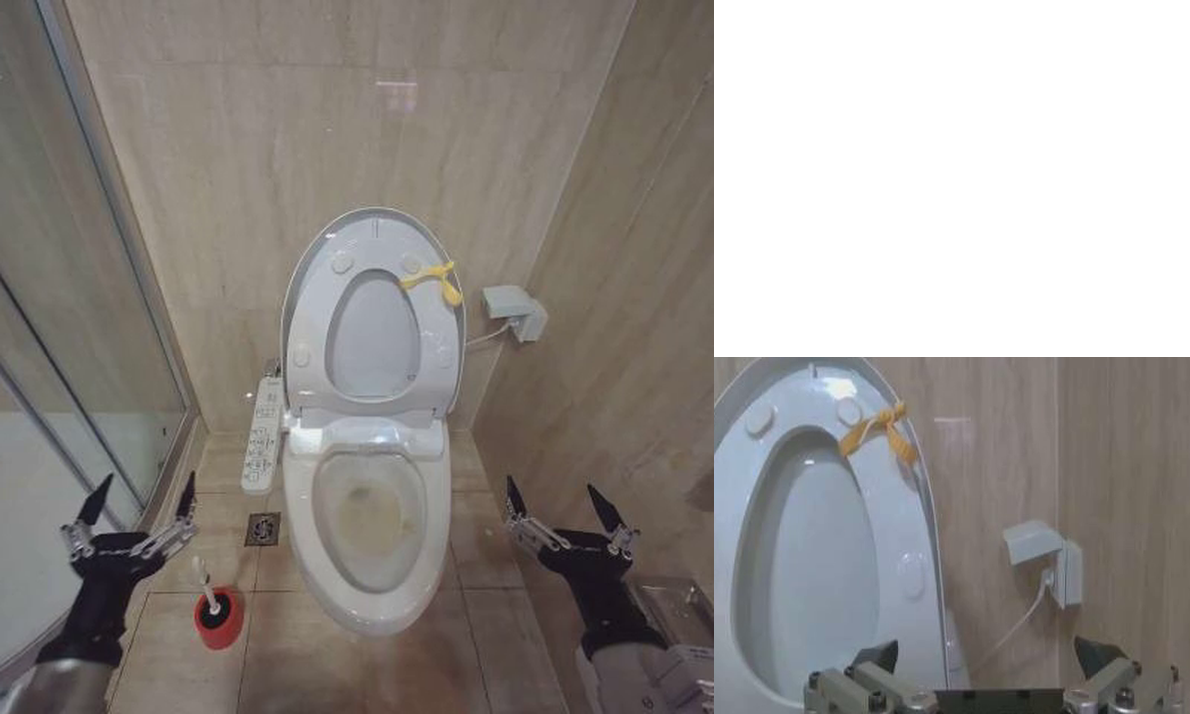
### how far away is the spot at pixel (978, 536) from the lid at (812, 568)
a: 0.218 metres
b: 0.398 metres
c: 0.729 metres
d: 0.119 metres
b

### How far is the spot at pixel (978, 558) located from the spot at pixel (1178, 544)?
a: 0.494 metres
b: 0.883 metres
a

### What is the depth value of the lid at (812, 568)?
a: 0.371 metres
b: 0.579 metres
b

### Estimate how far from the lens the spot at pixel (1037, 471) is.
a: 1.564 metres
b: 0.848 metres
b

### Which one is closer to the lens, the spot at pixel (1178, 544) or the spot at pixel (761, 518), in this image?
a: the spot at pixel (1178, 544)
b: the spot at pixel (761, 518)
a

### Roughly how far is the spot at pixel (761, 518) from the spot at pixel (729, 629) in the actual scene?
a: 0.257 metres
b: 0.125 metres
c: 0.529 metres
d: 1.091 metres
b

